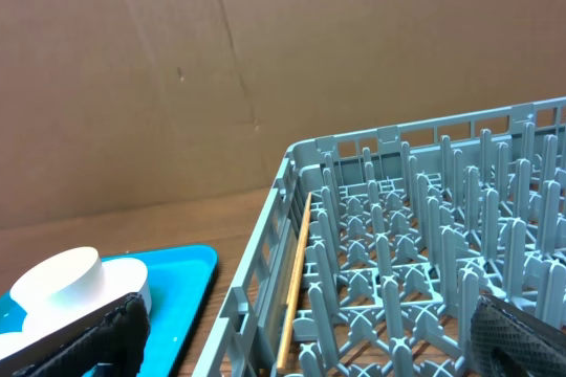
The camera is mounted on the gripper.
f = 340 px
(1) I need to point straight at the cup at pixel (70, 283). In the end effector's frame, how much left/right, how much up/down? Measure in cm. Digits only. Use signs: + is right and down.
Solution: [-22.3, 14.1]
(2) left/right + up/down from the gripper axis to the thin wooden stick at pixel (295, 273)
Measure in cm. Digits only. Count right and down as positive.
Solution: [-1.5, 16.1]
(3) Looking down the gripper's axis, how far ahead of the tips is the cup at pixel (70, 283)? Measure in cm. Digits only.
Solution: 17.5
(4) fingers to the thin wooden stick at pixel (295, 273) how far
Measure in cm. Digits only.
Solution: 27.0
